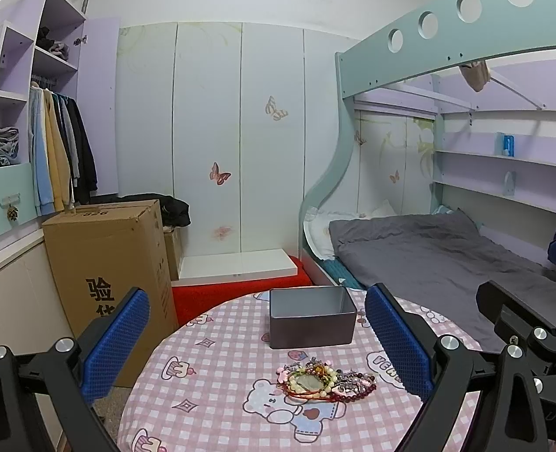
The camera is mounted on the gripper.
Point <168, 410> is at a depth of 0.27 metres.
Between point <353, 265> and point <277, 295>, the distance is 0.86 metres.
The range from the camera to point <221, 152> is 1.50 metres.
Measured from the camera, the closer of point <375, 167> and point <292, 36> is point <292, 36>.
